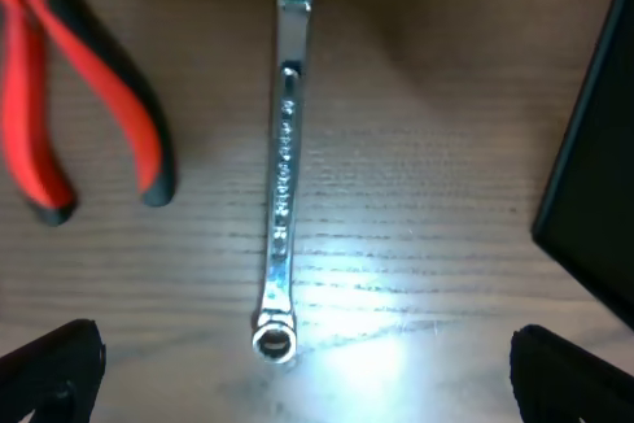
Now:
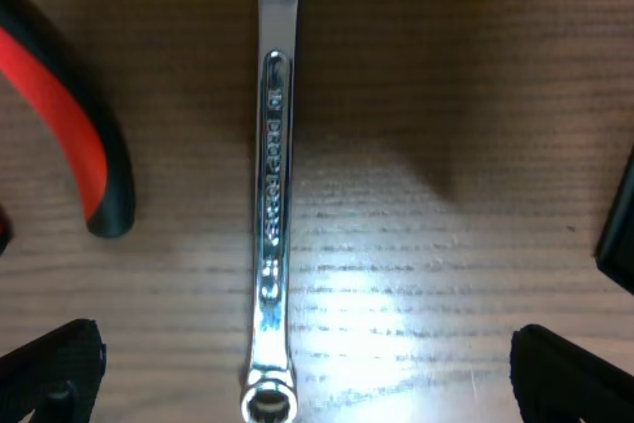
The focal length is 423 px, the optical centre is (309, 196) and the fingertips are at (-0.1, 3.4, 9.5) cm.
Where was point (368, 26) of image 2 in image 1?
[359, 49]
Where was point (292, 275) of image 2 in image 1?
[295, 241]
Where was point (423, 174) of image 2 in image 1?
[398, 164]
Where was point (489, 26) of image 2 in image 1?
[448, 47]
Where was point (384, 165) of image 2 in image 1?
[368, 156]
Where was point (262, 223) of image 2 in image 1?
[274, 198]
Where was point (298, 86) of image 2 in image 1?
[305, 94]
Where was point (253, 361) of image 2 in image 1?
[263, 307]
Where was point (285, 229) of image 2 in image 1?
[292, 203]
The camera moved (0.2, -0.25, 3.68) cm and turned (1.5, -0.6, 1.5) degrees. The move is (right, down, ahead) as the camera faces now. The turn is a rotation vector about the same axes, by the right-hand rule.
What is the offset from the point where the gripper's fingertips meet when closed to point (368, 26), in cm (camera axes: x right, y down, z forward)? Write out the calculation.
Match in image 1: (359, 49)
Lens distortion: small
Corrected for the turn = (359, 49) rotated by (-1.5, 0.6, -1.5) degrees = (359, 60)
Parallax in y = 60 - 26 = 34 px
Pixels from centre = 60 - 196 = -136 px
Depth = (focal length × move down - pixels from centre × move ahead) / parallax = (423 × (-0.25) - (-136) × 3.68) / 34 = (-105.75 - (-500.48)) / 34 = 394.73 / 34 = 11.6 cm
Right of the camera = (x - centre x) × depth / focal length = (368 - 309) × 11.6 / 423 = 1.6 cm
Down from the camera = (y - centre y) × depth / focal length = (26 - 196) × 11.6 / 423 = -4.7 cm
From the fingertips = (right, down, depth) - fingertips = (1.6, -4.7, 11.6) - (-0.1, 3.4, 9.5) = (1.7, -8.1, 2.1) cm
Is that point where the fingertips would close? no
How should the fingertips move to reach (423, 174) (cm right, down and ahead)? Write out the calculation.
Match in image 1: (398, 164)
Lens distortion: small
Corrected for the turn = (398, 164) rotated by (-1.5, 0.6, -1.5) degrees = (402, 173)
Parallax in x = 402 - 423 = -21 px
Pixels from centre = 402 - 309 = 93 px
Depth = (focal length × move right - pixels from centre × move ahead) / parallax = (423 × 0.2 - 93 × 3.68) / (-21) = (84.6 - 342.24) / (-21) = -257.64 / (-21) = 12.3 cm
Right of the camera = (x - centre x) × depth / focal length = (423 - 309) × 12.3 / 423 = 3.3 cm
Down from the camera = (y - centre y) × depth / focal length = (174 - 196) × 12.3 / 423 = -0.6 cm
From the fingertips = (right, down, depth) - fingertips = (3.3, -0.6, 12.3) - (-0.1, 3.4, 9.5) = (3.4, -4.0, 2.8) cm
Is that point where the fingertips would close? no
